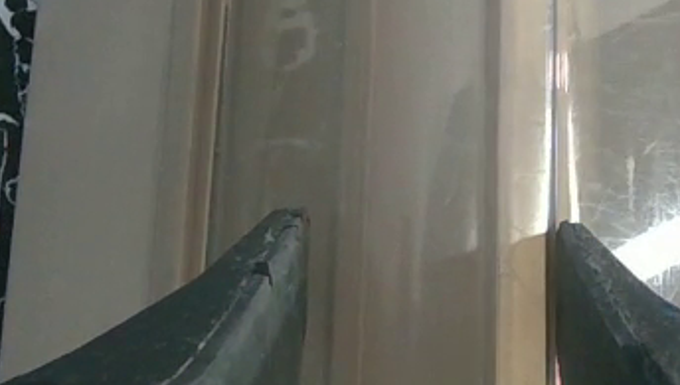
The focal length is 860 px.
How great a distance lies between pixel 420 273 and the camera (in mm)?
141

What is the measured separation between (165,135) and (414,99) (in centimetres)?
7.2

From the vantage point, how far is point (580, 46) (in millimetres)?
169

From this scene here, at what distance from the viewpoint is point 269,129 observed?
0.571 ft

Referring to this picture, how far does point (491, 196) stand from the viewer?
5.56 inches

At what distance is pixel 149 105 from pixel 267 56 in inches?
1.56

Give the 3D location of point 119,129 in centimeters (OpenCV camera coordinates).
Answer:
(-5.2, -1.6, 21.3)

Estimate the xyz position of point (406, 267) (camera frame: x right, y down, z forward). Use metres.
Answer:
(0.011, 0.012, 0.142)

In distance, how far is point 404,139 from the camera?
0.146 metres

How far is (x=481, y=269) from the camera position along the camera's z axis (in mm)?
139

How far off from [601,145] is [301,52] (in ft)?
0.210

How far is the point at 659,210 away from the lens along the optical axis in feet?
0.574

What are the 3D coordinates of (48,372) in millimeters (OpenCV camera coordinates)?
(-27, 17, 84)

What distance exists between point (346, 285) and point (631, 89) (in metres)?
0.077

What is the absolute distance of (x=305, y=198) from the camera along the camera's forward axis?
0.524 feet

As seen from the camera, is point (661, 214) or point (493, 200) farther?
point (661, 214)

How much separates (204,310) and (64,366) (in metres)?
0.019

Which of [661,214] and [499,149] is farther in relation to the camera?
[661,214]

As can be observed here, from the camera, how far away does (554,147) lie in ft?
0.497

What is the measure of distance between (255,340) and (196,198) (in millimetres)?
87
